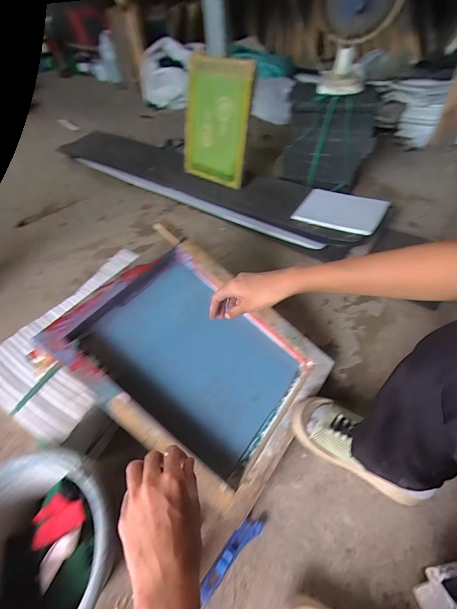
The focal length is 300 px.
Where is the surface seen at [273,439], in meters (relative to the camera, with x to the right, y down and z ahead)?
(0.083, 0.251, 0.563)

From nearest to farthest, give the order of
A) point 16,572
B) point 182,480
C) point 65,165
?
point 182,480 → point 16,572 → point 65,165

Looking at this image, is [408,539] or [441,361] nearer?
[441,361]

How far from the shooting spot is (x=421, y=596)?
0.43 m

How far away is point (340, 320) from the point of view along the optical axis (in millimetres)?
770

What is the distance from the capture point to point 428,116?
146.0 cm

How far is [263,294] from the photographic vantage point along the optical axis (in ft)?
1.24

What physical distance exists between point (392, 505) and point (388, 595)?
0.12m

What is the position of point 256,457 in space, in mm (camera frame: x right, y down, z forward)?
(50, 278, 548)

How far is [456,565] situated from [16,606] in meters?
0.66

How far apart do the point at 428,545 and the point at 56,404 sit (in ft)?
2.15

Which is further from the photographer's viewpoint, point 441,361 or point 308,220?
point 308,220

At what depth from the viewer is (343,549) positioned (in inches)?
18.93

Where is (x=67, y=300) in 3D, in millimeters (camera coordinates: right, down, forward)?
(-376, -9, 706)

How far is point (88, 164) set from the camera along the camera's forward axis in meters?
1.44

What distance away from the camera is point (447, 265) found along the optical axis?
0.980 feet

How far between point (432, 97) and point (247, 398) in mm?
1676

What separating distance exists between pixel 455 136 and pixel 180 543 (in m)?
1.88

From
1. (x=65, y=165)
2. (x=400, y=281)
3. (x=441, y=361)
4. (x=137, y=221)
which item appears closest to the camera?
(x=441, y=361)

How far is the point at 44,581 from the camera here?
42.7 centimetres

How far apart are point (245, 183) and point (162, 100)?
1439 mm

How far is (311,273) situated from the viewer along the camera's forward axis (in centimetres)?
35.0

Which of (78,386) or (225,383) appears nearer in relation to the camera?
(78,386)
